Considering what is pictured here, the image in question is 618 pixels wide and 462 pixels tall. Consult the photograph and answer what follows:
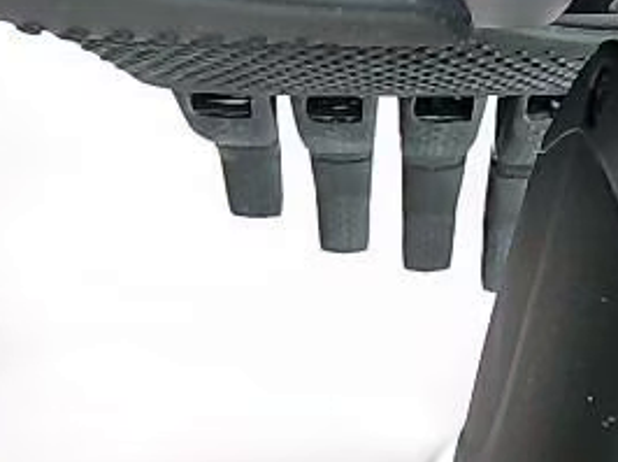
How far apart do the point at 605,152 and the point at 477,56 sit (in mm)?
33

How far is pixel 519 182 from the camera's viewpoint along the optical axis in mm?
140

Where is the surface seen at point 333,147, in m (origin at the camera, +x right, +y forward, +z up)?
(0.005, 0.152, 0.017)

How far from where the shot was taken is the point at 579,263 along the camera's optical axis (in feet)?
0.20

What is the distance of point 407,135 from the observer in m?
0.14

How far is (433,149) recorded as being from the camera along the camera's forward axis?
5.53 inches

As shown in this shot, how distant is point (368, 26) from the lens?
69 mm

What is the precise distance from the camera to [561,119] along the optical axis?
6.6cm

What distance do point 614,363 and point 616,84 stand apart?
24 mm

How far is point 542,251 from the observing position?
0.07m

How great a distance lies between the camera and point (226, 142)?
0.486 ft

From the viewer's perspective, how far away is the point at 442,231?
17.0 cm

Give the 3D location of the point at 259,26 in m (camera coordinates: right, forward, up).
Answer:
(-0.005, 0.070, 0.019)

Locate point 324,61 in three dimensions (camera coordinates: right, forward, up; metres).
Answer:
(0.002, 0.095, 0.022)
